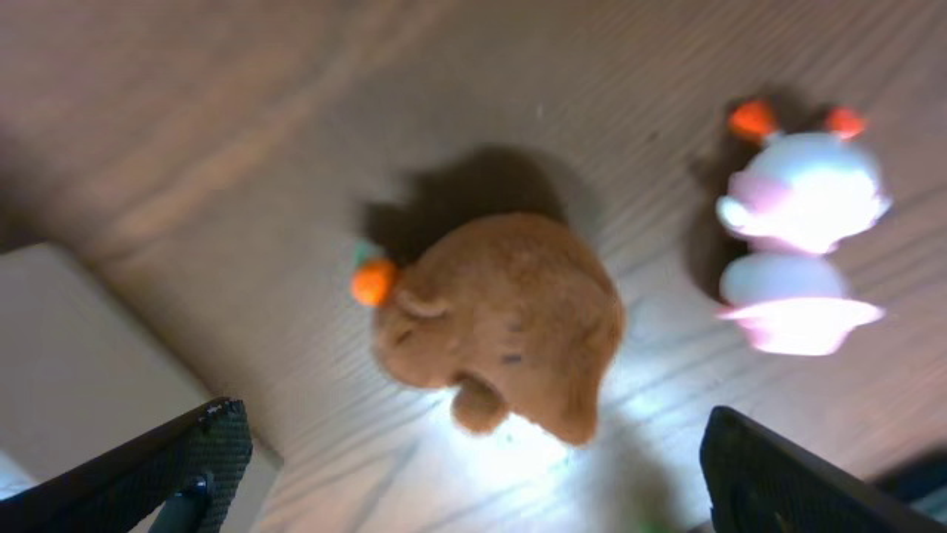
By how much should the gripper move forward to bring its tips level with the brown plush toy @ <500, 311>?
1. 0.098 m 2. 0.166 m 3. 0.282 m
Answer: 1. 0.098 m
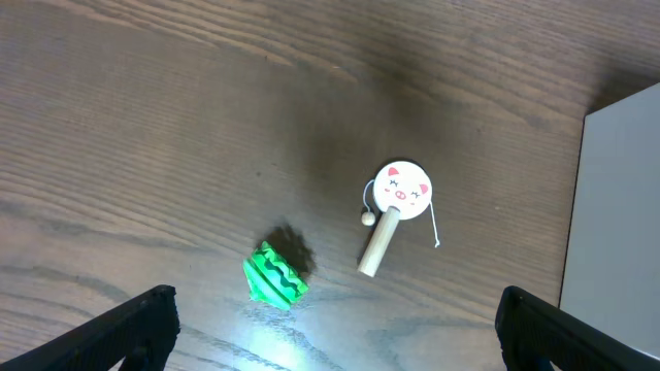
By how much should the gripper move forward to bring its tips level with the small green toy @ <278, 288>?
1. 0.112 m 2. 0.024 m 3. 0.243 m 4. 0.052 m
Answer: 1. 0.112 m
